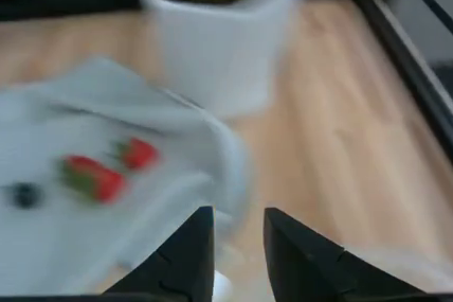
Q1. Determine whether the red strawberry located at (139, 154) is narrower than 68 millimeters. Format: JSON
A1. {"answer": true}

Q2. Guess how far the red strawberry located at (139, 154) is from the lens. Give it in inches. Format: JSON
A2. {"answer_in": 13.1}

